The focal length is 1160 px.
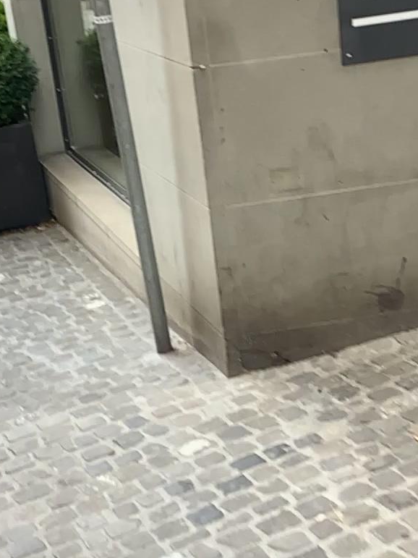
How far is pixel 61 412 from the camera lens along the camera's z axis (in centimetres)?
393

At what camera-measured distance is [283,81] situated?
3685mm

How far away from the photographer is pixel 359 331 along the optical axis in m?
4.00

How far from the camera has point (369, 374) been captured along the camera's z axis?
3.74m

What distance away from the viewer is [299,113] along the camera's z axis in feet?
12.2

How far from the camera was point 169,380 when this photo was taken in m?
4.03

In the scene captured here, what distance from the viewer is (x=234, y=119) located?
146 inches
